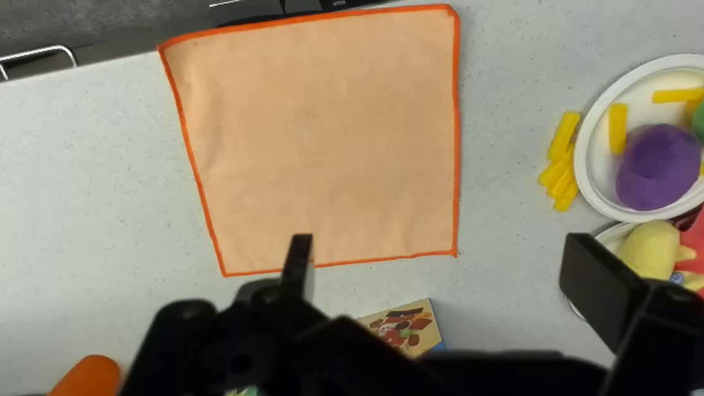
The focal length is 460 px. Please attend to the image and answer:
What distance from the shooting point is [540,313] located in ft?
1.93

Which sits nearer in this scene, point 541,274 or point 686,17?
point 686,17

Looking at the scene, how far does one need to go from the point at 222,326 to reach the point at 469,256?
1.538 ft

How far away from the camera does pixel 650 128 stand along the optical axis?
1.475ft

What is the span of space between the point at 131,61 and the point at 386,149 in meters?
0.26

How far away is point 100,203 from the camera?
49.8 cm

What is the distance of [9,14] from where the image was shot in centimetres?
122.6

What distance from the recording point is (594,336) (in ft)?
2.00

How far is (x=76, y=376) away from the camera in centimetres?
55.8

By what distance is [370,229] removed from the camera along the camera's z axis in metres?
0.53

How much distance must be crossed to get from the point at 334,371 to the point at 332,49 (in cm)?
38.9

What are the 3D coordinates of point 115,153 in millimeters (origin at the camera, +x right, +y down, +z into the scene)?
(-245, -47, 473)

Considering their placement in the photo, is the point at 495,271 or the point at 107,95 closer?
the point at 107,95

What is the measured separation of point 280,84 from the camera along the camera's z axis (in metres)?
0.45

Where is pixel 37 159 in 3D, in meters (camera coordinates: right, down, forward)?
(-0.325, -0.040, 0.472)

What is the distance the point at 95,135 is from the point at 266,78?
0.610 feet

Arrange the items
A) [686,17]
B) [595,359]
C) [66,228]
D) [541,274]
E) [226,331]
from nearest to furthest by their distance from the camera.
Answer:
[226,331] → [686,17] → [66,228] → [541,274] → [595,359]

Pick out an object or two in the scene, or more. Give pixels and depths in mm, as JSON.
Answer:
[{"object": "towel", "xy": [327, 143], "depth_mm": 477}]
